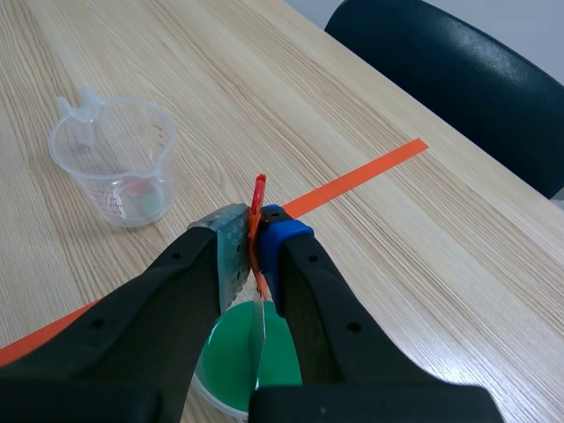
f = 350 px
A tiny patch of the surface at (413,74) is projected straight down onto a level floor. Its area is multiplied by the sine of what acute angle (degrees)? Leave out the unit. 32
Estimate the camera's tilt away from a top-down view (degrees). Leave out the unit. 36
